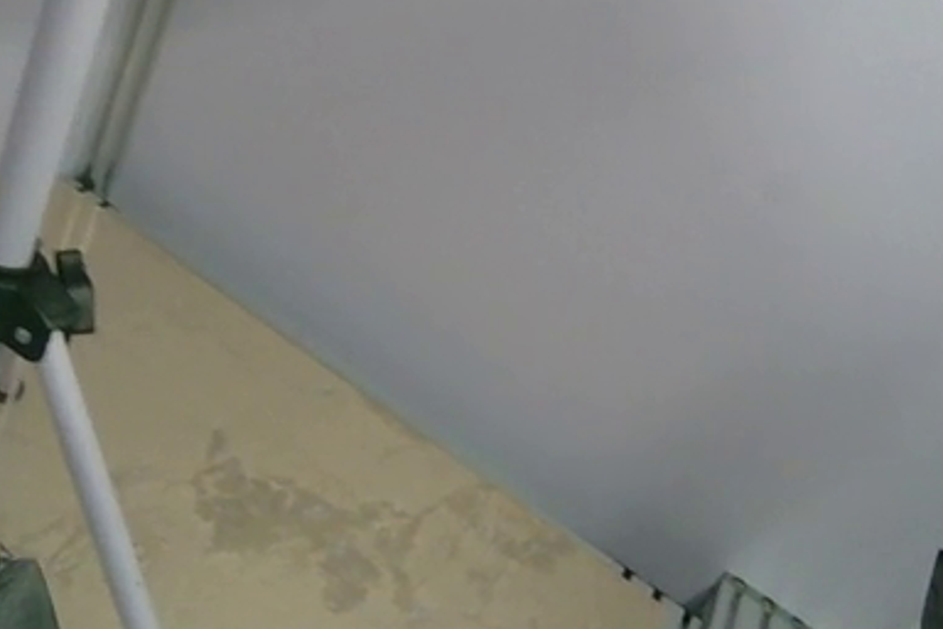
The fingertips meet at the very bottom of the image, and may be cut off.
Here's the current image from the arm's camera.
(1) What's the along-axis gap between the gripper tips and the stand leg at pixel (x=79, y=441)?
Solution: 22.5 cm
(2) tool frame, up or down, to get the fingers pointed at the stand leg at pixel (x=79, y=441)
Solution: Down
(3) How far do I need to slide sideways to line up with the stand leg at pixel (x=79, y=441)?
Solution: Left 15.2 cm
